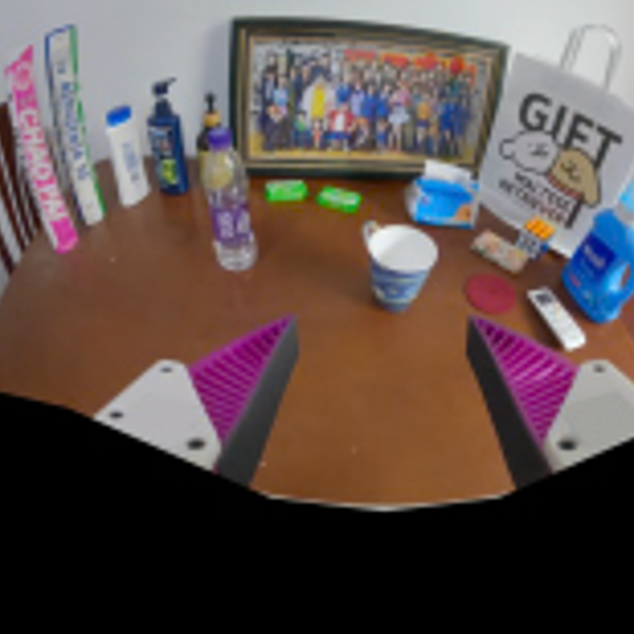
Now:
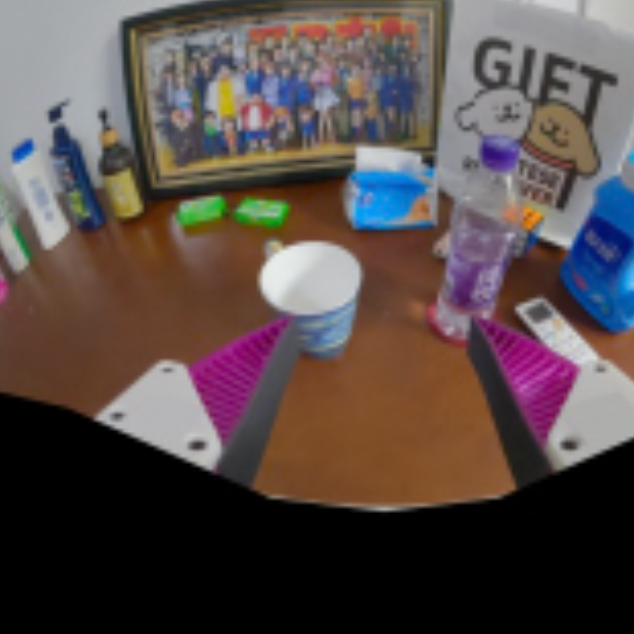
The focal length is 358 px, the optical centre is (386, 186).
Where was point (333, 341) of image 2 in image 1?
[407, 297]
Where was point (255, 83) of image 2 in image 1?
[345, 95]
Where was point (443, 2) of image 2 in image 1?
[501, 52]
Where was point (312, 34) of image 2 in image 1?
[396, 62]
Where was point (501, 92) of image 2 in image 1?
[536, 134]
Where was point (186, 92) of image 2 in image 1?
[284, 91]
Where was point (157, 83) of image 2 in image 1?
[257, 79]
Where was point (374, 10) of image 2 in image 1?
[445, 50]
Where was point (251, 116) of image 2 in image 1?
[337, 120]
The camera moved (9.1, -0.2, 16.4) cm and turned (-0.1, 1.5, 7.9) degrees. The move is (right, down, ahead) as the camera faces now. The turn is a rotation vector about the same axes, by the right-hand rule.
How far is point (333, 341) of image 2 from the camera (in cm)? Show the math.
Match in image 1: (407, 297)
Lens distortion: too large to triangulate
Depth by eye ≈ 33.0 cm
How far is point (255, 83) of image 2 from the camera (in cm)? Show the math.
Match in image 1: (345, 95)
Lens distortion: too large to triangulate
Depth by eye ≈ 56.8 cm
